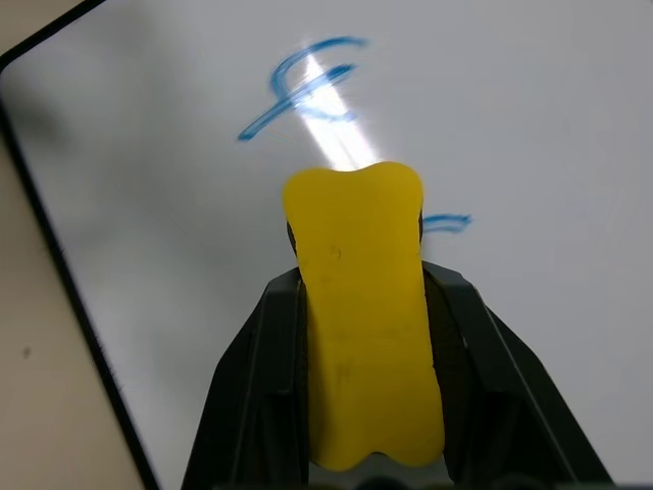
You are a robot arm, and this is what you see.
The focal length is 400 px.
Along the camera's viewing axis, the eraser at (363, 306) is 8.3 cm out.
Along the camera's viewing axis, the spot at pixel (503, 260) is 11.4 cm out.
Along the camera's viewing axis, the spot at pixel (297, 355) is 6.7 cm out.
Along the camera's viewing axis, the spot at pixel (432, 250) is 11.6 cm out.
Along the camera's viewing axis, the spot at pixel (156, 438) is 11.6 cm out.
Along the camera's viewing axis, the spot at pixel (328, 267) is 8.7 cm out.
